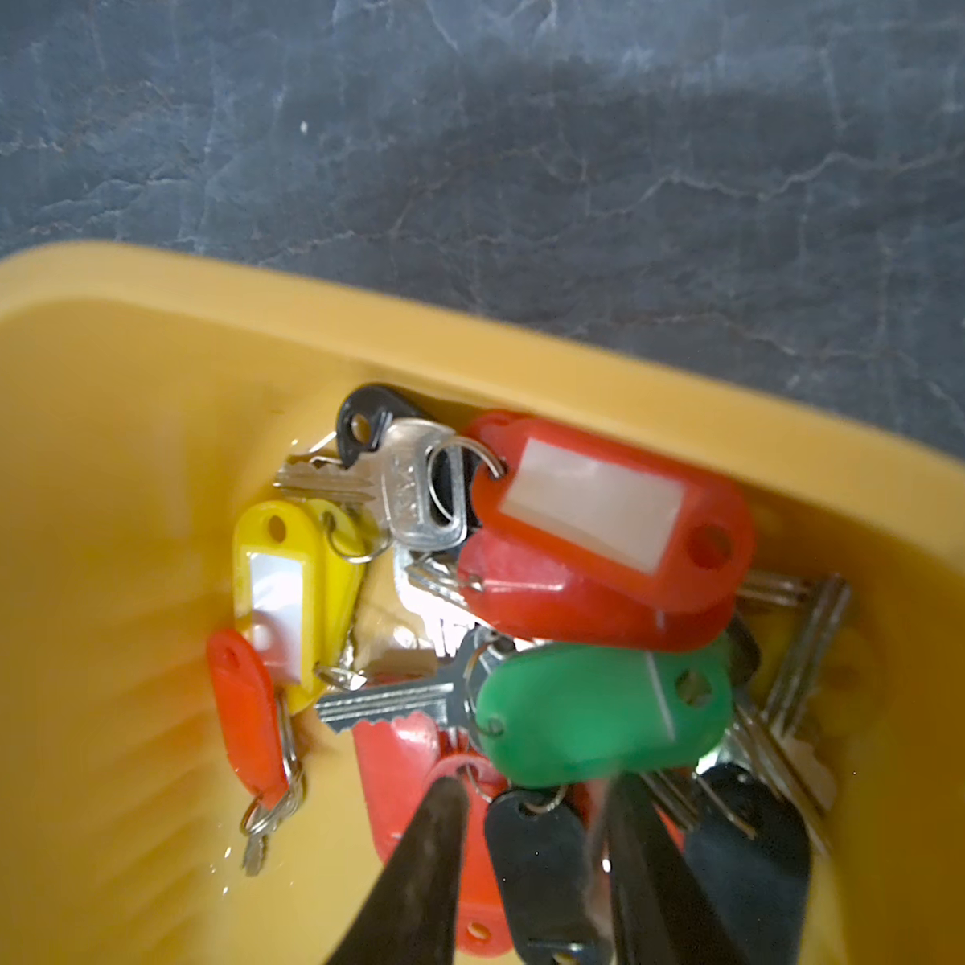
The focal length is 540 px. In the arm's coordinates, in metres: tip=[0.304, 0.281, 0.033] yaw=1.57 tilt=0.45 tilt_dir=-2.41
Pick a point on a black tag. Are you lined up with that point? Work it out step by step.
Black tag: at (536, 870)
Spot straight below the gripper: (545, 772)
Gap right in the image: about -0.004 m
Gap up in the image: about -0.024 m
Image right, in the arm's axes = (cos(yaw), sin(yaw)) = (cos(1.57), sin(1.57)) = (0.001, 1.000)
Image up, in the arm's axes = (-sin(yaw), cos(yaw)) = (-1.000, 0.001)
Move = gap right * image right + gap up * image up = -0.004 * (0.001, 1.000) + (-0.024) * (-1.000, 0.001) = (0.024, -0.004) m
Goal = tip + move = (0.304, 0.281) + (0.024, -0.004) = (0.328, 0.277) m
Distance to move = sqrt(0.024^2 + (-0.004)^2) = 0.024 m
Lined up (within 0.02 m)? 0.024 >= 0.02, so no
